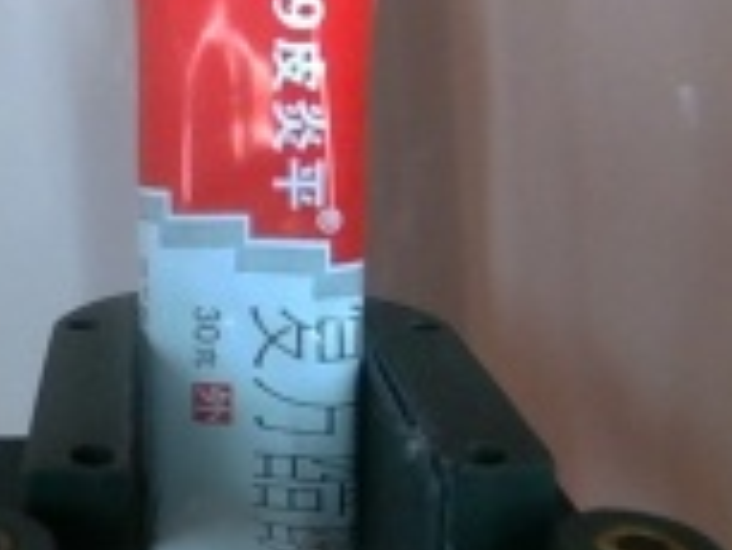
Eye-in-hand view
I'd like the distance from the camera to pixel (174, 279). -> ~9.0 centimetres
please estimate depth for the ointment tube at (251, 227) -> ~8.8 centimetres
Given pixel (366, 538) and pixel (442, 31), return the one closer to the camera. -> pixel (366, 538)
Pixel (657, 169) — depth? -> ~14.0 centimetres
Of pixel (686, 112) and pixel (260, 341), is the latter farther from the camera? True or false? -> false
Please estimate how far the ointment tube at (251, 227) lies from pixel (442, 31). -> ~5.2 centimetres
